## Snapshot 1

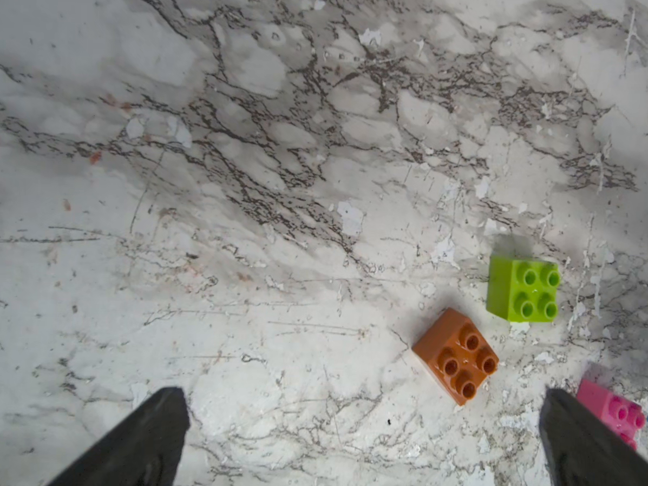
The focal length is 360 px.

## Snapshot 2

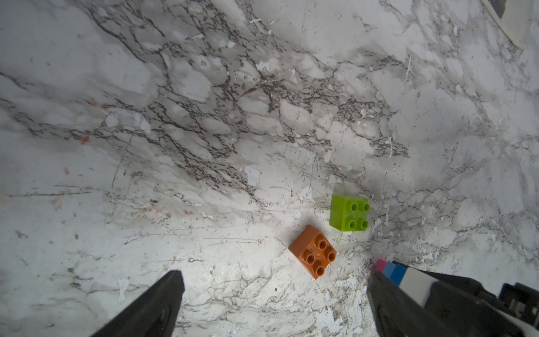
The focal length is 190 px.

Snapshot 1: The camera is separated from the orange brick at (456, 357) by 188 mm.
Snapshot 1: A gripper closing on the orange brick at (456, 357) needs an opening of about 32 mm.
